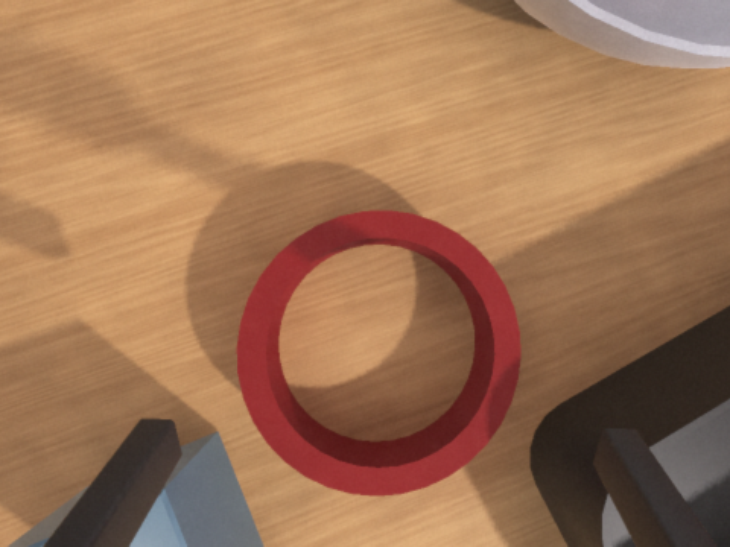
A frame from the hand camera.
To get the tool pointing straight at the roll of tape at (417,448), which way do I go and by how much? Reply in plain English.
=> 0.9 cm to the right and 3.9 cm down to line up with the roll of tape at (417,448).
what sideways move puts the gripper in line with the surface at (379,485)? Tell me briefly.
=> Maybe 0.4 cm to the left.
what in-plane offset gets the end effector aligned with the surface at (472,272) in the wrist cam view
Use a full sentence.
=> The offset is 2.8 cm to the right and 2.0 cm up.
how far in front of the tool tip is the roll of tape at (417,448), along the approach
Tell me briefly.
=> Close to 3.6 cm.
